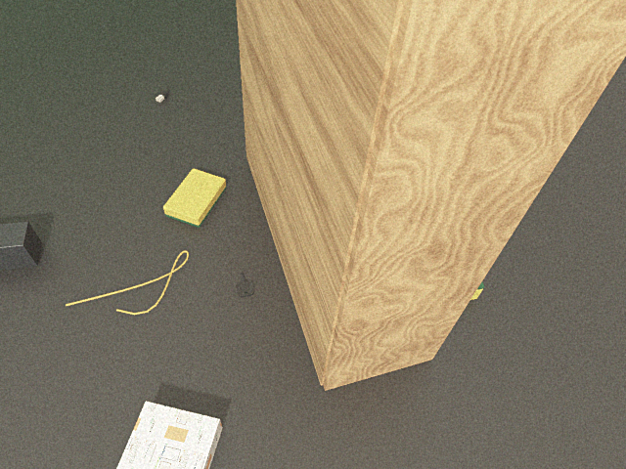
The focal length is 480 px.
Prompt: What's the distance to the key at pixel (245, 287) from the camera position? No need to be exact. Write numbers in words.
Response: Thirty-one inches

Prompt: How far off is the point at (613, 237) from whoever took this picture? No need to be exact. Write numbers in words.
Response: Thirty-six inches

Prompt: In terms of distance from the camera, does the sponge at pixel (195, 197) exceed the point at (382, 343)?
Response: Yes

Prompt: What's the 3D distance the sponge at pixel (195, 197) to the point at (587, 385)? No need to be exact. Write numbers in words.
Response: Twenty-eight inches

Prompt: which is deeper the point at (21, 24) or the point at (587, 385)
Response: The point at (21, 24)

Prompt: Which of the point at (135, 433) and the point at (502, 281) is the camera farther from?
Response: The point at (502, 281)

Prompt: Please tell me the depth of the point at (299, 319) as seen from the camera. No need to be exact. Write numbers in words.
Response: Thirty inches

